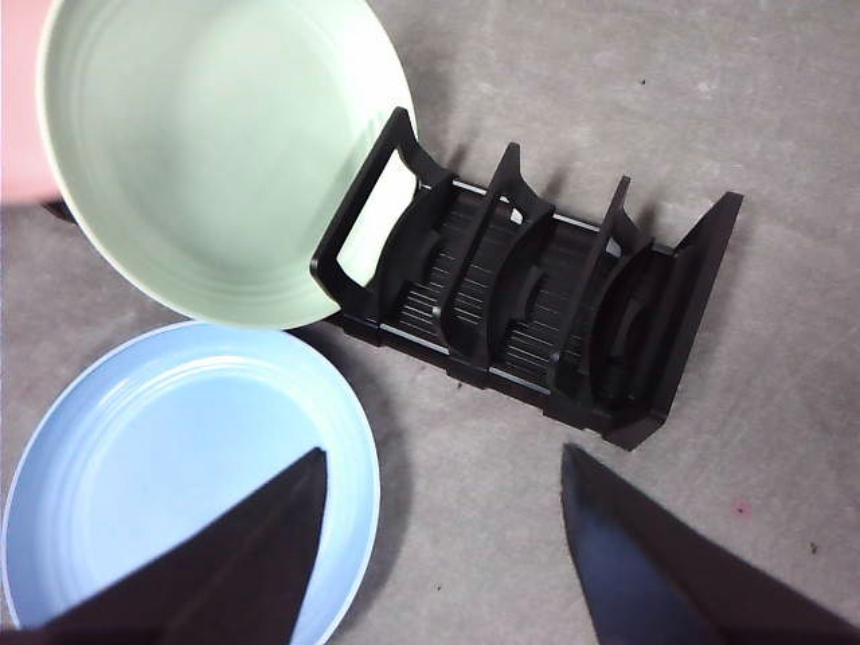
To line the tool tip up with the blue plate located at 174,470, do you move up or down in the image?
down
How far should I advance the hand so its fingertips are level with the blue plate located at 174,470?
about 186 mm
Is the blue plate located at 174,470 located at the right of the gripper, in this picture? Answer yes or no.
no
